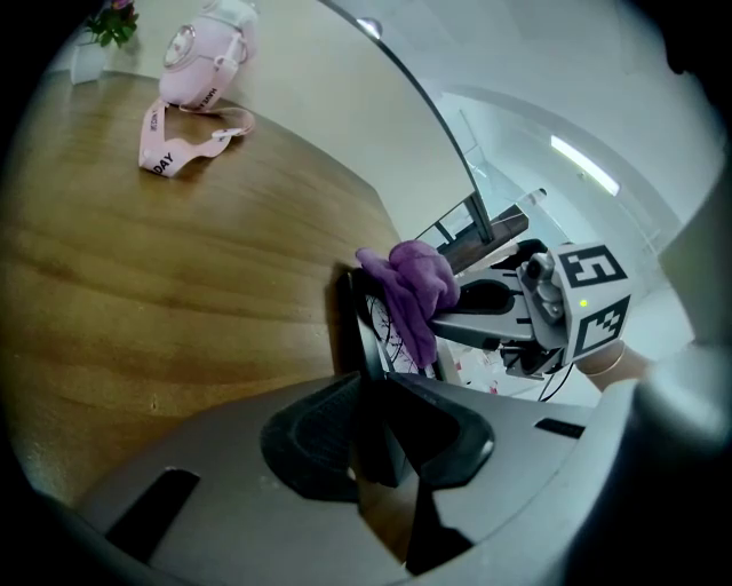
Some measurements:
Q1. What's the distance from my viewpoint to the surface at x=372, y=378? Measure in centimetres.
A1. 11.4

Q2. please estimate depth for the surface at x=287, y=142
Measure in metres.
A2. 0.231

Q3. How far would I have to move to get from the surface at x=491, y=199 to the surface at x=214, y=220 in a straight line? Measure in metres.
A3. 3.632

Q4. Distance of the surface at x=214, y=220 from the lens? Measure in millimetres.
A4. 91

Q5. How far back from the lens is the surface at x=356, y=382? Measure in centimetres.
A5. 9.7

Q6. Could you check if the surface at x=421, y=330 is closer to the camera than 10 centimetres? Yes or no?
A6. No.

